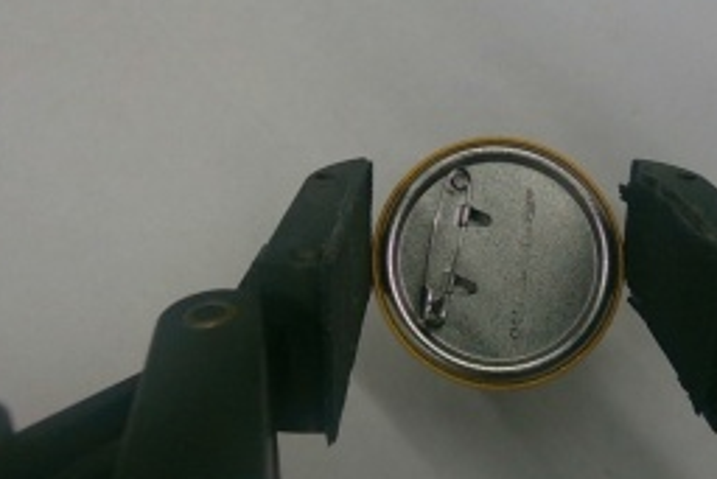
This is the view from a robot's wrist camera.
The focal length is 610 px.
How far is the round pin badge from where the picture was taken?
Roughly 9.7cm.
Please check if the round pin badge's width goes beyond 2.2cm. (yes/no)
Yes.
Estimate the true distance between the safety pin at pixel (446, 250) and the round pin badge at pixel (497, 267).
Roughly 0.8cm.
